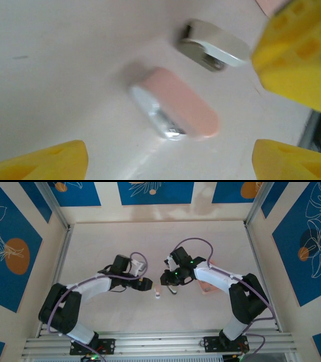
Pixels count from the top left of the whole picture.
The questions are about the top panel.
| tool tip to the stapler at pixel <177, 105> | 5.4 centimetres |
